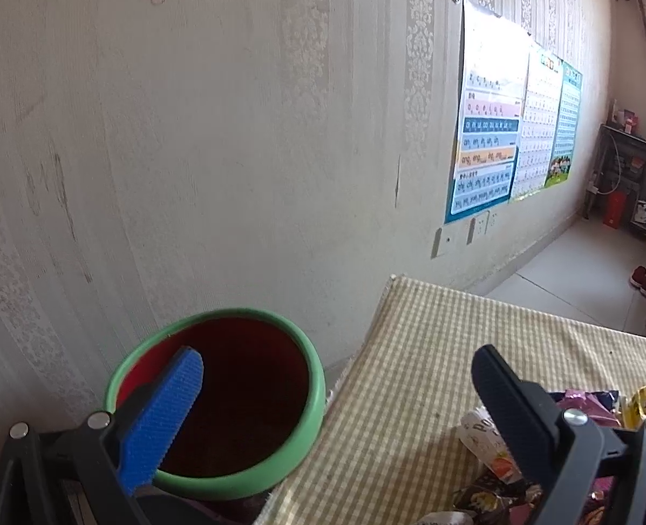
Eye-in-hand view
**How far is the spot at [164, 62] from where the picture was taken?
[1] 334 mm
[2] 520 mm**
[1]

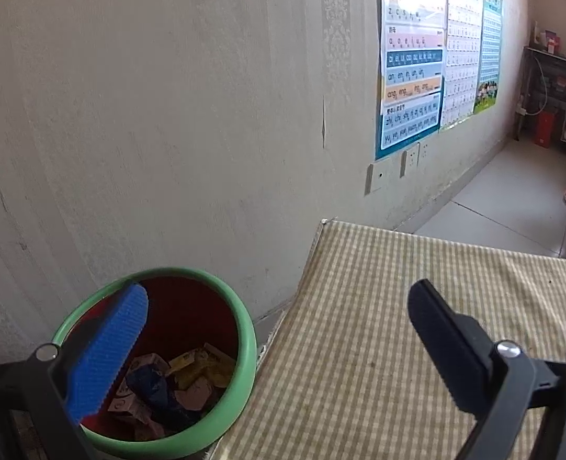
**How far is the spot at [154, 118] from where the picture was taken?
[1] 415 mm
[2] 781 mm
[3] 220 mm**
[1]

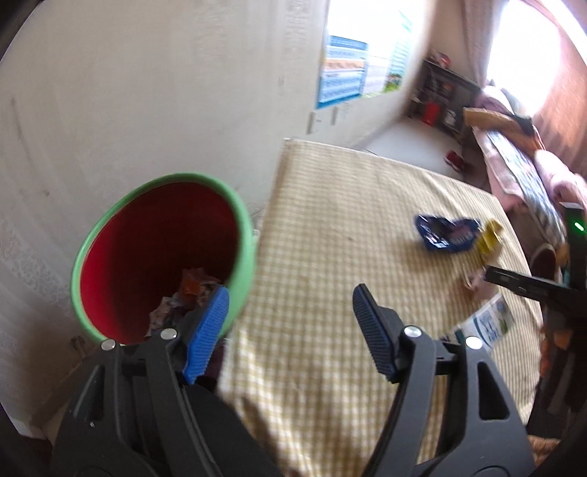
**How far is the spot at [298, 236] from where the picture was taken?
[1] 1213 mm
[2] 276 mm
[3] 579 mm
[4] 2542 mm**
[2]

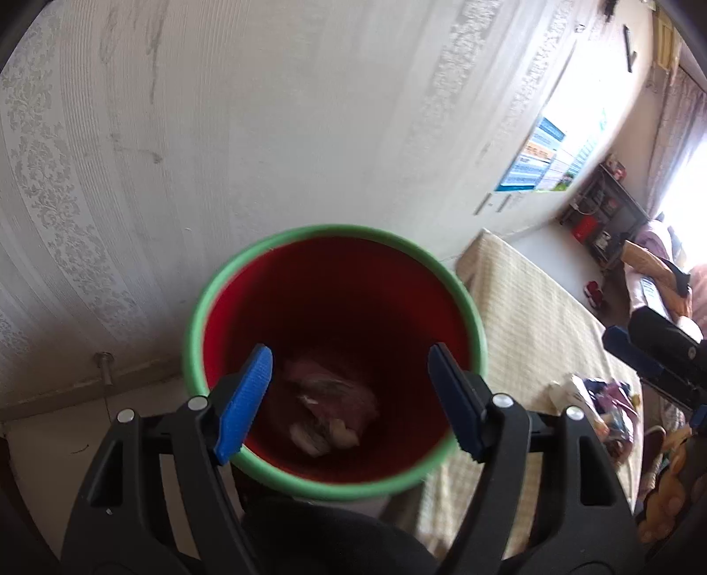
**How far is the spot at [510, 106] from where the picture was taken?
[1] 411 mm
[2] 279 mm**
[1]

